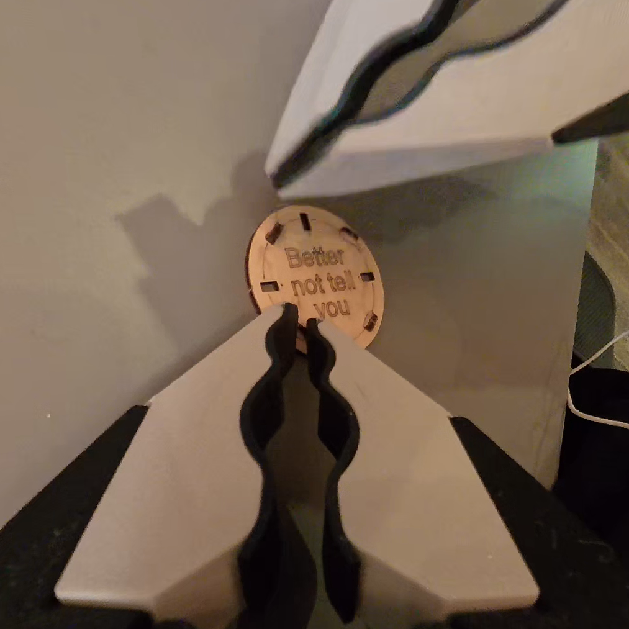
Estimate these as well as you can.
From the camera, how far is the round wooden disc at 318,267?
0.169 meters.
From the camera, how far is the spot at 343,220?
0.186 meters.
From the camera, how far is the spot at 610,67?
0.097 meters.
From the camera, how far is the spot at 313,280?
0.166 meters.
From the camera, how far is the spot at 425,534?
0.070 meters.
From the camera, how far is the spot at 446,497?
0.076 meters.
